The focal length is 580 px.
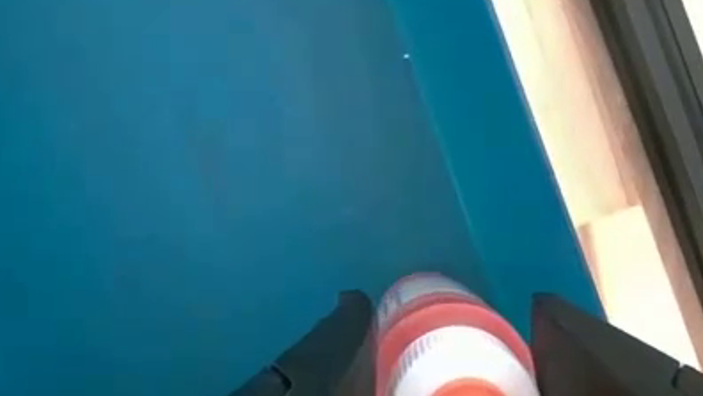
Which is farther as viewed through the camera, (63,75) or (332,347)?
(63,75)

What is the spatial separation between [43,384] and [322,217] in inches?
4.14

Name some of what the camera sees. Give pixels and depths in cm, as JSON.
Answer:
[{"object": "orange-capped bottle", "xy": [451, 389], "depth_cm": 8.9}]

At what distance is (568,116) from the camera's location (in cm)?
20.8

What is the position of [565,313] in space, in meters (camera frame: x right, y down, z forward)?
(0.035, 0.019, 0.092)

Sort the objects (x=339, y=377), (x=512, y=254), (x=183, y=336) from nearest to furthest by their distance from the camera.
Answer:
(x=339, y=377) < (x=512, y=254) < (x=183, y=336)

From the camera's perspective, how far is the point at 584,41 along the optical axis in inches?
8.26

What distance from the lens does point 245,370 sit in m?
0.195

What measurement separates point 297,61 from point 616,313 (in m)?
0.146

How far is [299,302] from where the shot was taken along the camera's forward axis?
0.198 metres

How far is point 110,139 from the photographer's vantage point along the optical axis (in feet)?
0.665

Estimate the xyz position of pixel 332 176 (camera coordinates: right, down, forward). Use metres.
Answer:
(-0.006, -0.007, 0.202)

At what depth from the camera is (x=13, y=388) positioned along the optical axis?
0.194 meters

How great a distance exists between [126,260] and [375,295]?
0.084 m

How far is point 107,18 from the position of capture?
20.7 centimetres

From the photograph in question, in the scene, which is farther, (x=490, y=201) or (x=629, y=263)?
(x=629, y=263)

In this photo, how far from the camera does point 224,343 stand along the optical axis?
19.6cm

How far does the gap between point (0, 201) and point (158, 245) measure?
5.3 centimetres
